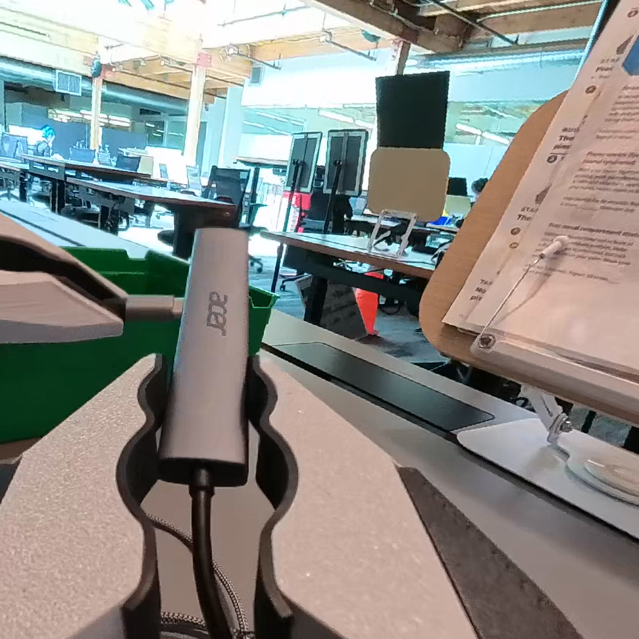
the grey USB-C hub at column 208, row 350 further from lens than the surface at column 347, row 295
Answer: Nope.
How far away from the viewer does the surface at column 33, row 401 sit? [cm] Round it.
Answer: Maybe 32 cm.
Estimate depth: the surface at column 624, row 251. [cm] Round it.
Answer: About 42 cm.
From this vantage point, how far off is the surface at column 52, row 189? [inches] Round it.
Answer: Close to 186 in.
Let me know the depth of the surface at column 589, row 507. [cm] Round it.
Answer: Around 42 cm.
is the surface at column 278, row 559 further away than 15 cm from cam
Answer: Nope.
